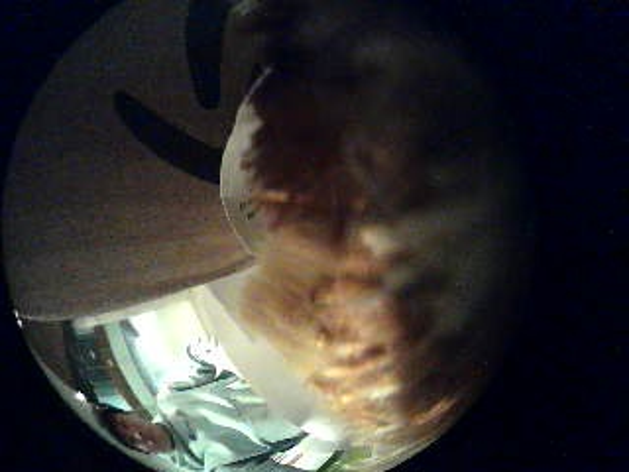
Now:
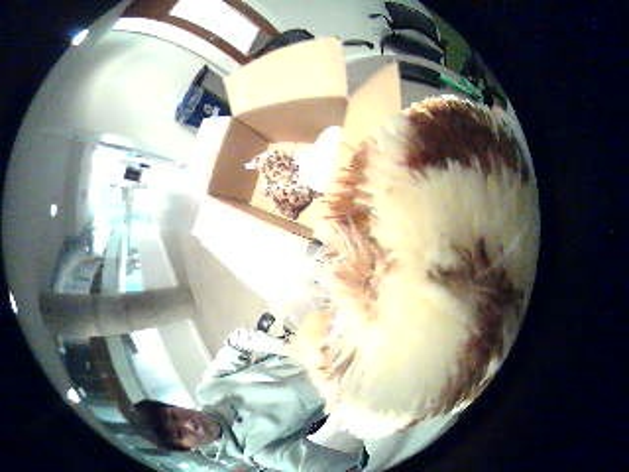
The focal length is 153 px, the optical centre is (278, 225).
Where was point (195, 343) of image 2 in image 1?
[191, 327]
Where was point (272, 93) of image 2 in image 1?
out of view
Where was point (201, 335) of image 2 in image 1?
[197, 319]
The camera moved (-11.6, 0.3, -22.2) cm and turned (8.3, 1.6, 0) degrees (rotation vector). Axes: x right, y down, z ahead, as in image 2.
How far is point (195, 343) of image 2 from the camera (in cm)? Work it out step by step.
Match in image 1: (191, 327)
Lens distortion: too large to triangulate
Depth by eye ≈ 198.8 cm
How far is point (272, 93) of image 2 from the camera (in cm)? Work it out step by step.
Match in image 1: out of view, so can't triangulate
Depth by eye ≈ 23.0 cm
